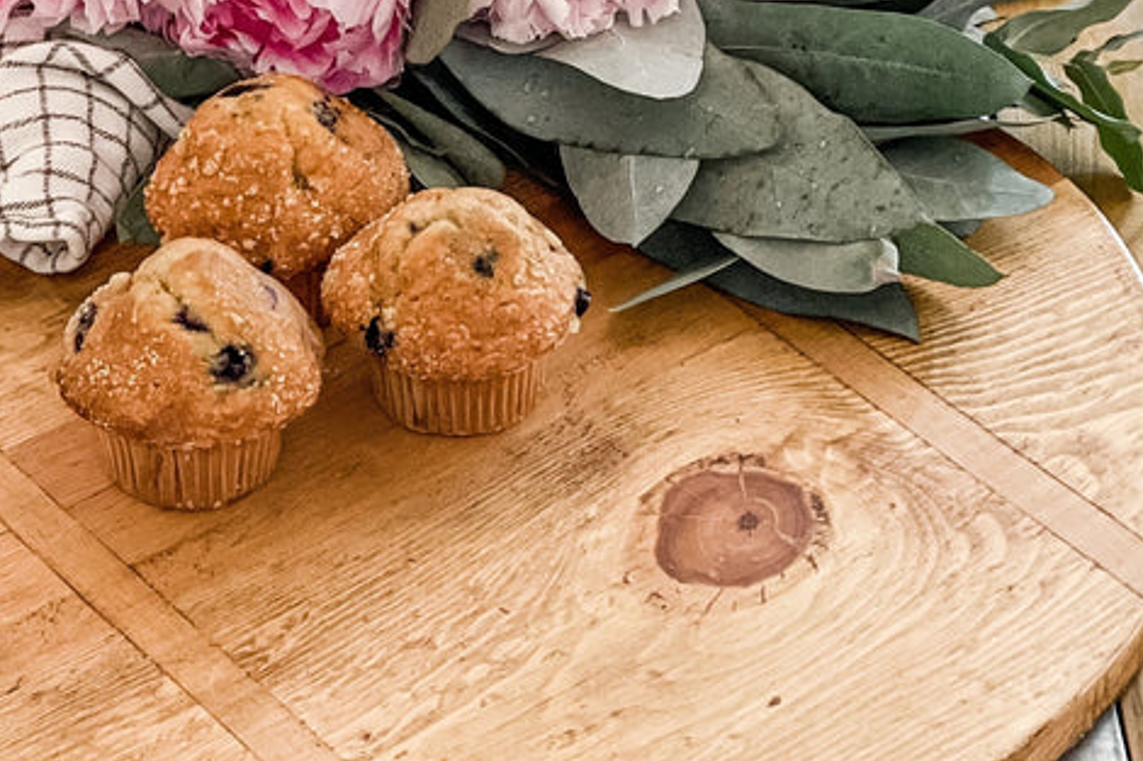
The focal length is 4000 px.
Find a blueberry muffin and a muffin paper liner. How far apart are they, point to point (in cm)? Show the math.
Blueberry muffin: pixel (190, 373), depth ≈ 113.1 cm
Muffin paper liner: pixel (190, 470), depth ≈ 115.6 cm
Offset across the image ≈ 2.8 cm
Depth offset = 115.6 - 113.1 = 2.5 cm
Distance = √(offset across the image² + depth offset²) = √(2.8² + 2.5²) = 3.8 cm
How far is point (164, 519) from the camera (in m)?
1.168
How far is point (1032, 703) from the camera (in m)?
1.100
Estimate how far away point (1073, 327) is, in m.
1.227
